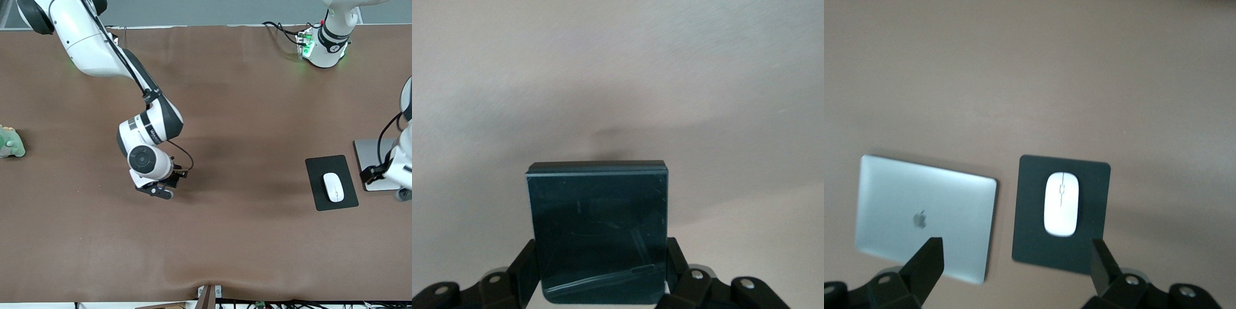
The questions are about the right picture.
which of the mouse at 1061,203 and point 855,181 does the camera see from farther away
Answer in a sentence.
The farther one is point 855,181.

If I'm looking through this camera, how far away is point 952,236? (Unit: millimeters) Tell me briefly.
489 mm, roughly.

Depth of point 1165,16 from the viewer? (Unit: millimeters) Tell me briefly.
Somewhere near 406 mm.

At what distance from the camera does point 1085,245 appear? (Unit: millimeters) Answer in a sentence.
It's 450 mm away.

